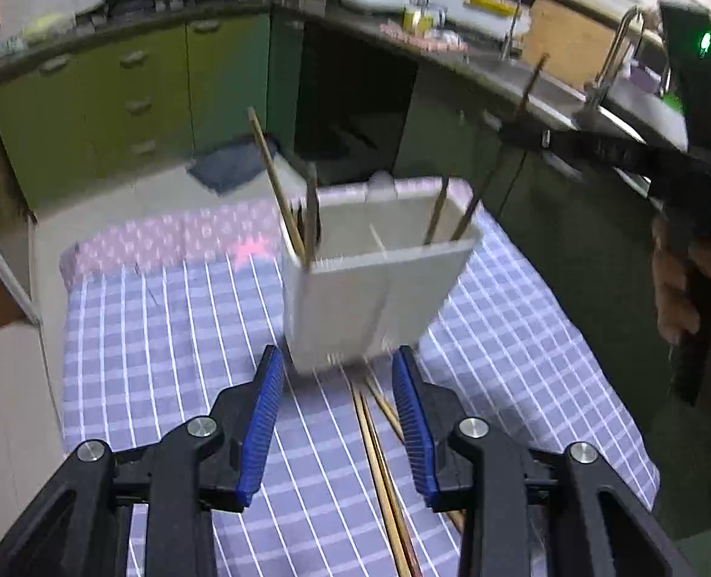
Input: What is the Euclidean distance between the spot at [209, 421] and the spot at [177, 149] (mm)? Leave out the unit.
Output: 1825
Input: Where in the image can you see a checked tablecloth?
Output: [158, 330]
Input: Point to the white utensil holder, then give the depth in mm.
Output: [377, 281], 255 mm
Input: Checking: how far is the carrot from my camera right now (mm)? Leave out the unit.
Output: carrot not found
